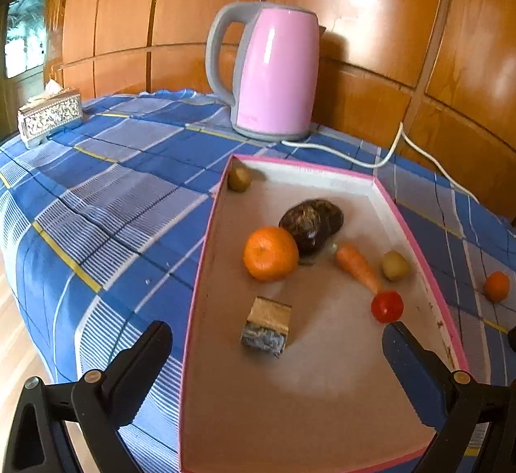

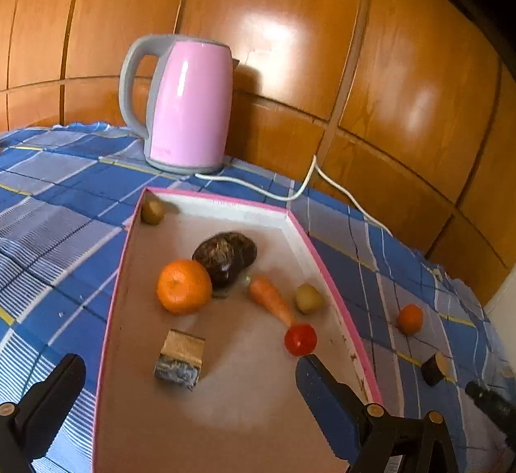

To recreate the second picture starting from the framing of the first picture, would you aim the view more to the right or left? right
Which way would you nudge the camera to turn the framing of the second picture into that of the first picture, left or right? left
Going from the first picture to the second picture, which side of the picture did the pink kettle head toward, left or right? left
